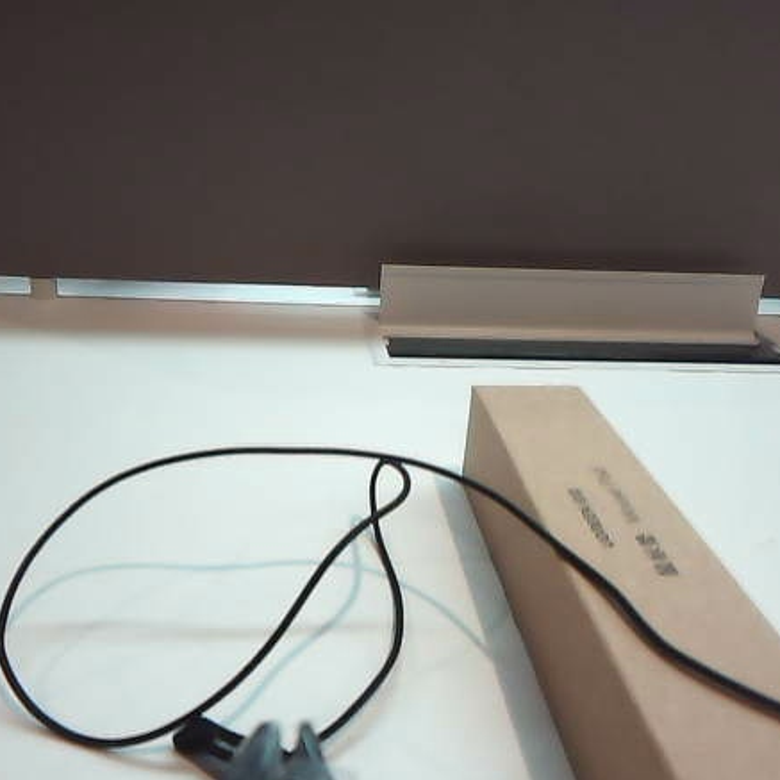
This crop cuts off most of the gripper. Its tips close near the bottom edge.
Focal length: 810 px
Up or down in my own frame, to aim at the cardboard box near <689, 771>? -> down
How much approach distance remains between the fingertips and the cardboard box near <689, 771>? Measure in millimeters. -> about 93 mm
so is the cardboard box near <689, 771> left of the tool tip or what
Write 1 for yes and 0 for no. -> 0
